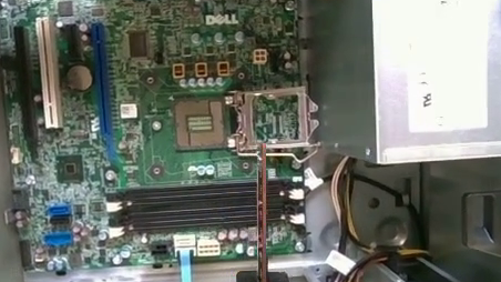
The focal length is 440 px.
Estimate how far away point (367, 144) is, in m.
0.245
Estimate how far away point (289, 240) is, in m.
0.383
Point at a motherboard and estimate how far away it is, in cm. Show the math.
Pixel: (143, 99)
Edges: (8, 126), (306, 109)
Size in pixels = √((306 − 8)² + (126 − 109)²) = 298 px
Real size ≈ 24.4 cm
Depth = focal length × real size ÷ size in pixels = 440 × 24.4 ÷ 298 = 36.0 cm
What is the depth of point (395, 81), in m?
0.229
